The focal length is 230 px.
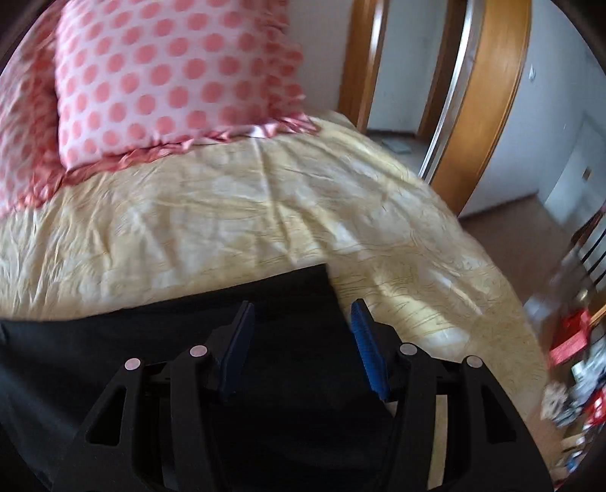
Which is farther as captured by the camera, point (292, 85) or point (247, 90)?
point (292, 85)

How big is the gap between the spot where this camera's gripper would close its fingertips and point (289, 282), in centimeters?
2.3

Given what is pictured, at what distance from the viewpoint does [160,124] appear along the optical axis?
0.747 ft

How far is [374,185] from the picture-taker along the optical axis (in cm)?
22.6

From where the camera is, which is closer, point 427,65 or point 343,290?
point 343,290

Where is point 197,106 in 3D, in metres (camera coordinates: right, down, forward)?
(-0.131, -0.173, 0.231)

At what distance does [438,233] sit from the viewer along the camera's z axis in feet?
0.619

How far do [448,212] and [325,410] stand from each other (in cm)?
21.3

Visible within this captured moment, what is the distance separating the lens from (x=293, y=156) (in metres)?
0.248

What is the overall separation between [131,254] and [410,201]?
0.258 m

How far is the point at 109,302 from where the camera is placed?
0.407 feet

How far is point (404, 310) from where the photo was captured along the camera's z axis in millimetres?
142

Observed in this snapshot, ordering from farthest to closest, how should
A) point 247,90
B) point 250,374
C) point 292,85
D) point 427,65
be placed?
1. point 427,65
2. point 292,85
3. point 247,90
4. point 250,374

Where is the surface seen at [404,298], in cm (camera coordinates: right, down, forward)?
(7.0, 3.5, 14.7)

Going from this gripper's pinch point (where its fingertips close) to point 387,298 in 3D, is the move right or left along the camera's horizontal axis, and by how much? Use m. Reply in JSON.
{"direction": "right", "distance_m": 0.056}

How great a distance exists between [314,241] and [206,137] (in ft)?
0.703

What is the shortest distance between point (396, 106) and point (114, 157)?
2429 mm

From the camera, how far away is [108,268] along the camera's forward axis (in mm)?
142

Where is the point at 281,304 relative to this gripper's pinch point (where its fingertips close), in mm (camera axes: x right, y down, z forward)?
(-14, -2, 6)

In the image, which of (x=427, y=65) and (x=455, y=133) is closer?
(x=455, y=133)

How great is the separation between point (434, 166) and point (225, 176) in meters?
1.443

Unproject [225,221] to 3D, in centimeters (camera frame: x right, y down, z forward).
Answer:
(-6.2, -2.0, 18.0)

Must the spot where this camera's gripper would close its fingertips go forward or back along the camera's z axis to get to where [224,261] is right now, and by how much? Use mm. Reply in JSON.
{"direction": "forward", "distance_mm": 28}

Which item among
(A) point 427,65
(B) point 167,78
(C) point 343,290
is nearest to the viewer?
(C) point 343,290

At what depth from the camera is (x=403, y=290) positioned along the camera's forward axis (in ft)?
0.496

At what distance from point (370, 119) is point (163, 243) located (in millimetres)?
2355

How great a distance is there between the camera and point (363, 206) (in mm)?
204
